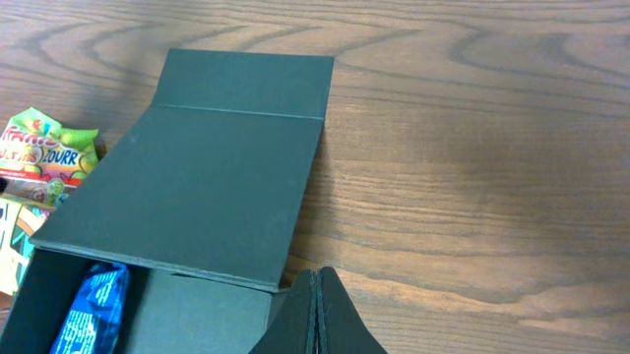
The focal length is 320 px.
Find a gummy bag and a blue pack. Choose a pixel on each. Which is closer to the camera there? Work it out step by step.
Gummy bag: pixel (44, 158), depth ≈ 32.2 cm
Blue pack: pixel (94, 310), depth ≈ 26.1 cm
Compare the depths: 26.1 < 32.2
Answer: blue pack
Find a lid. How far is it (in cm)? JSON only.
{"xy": [208, 187], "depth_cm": 27.2}
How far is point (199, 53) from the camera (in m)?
0.38
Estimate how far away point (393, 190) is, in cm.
30.2
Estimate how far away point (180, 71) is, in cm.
37.0
